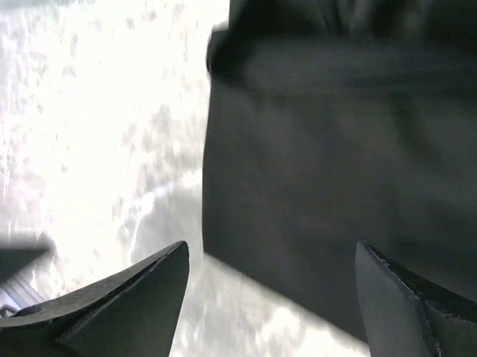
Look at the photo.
fingertips → the black cloth at (389, 124) = 3.3 inches
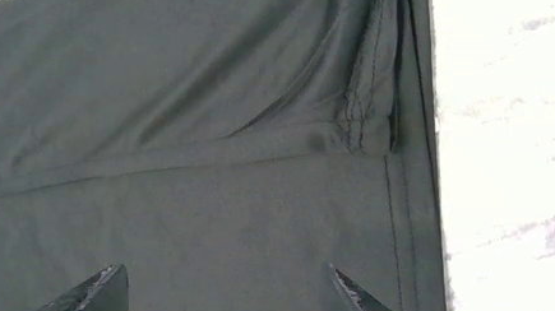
fingertips → the black cloth at (195, 110) = 5.2 inches
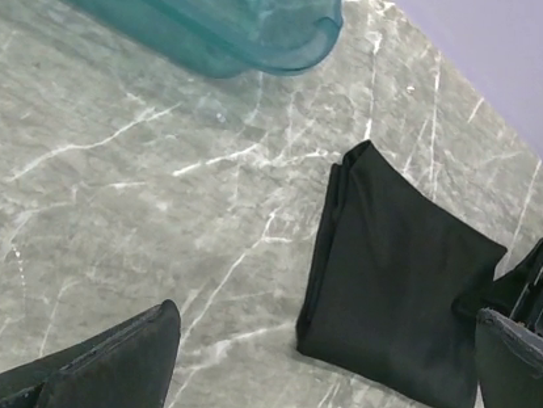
fingertips → the black cloth at (395, 257) = 14.1 inches
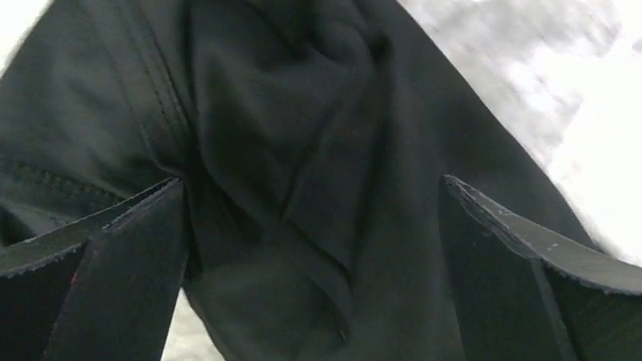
fingertips → the black cloth at (215, 50) = 2.1 inches
